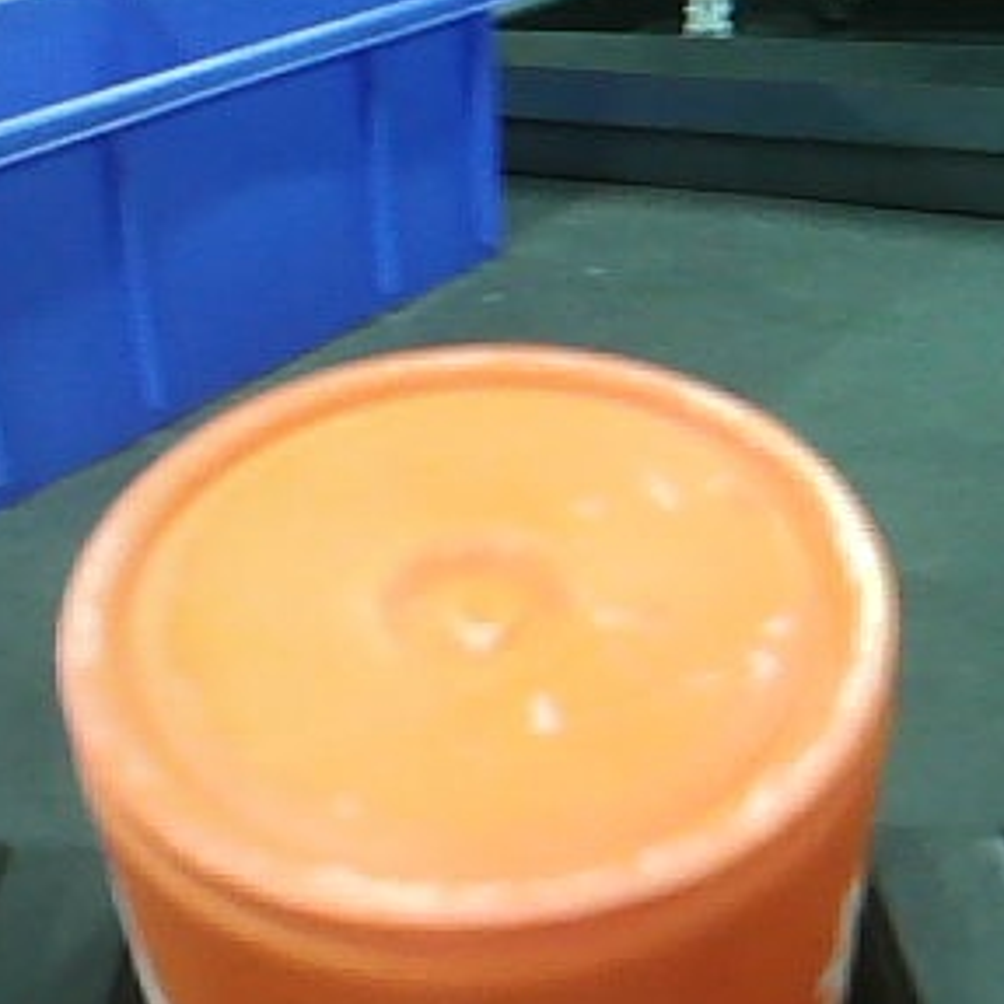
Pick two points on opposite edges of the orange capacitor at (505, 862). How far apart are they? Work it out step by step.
Real size: about 4.1 cm
Endpoints: (110, 862), (869, 862)
Size in pixels = 869 - 110 = 759 px
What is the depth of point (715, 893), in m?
0.084
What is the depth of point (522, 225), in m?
1.171
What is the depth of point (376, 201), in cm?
100.1
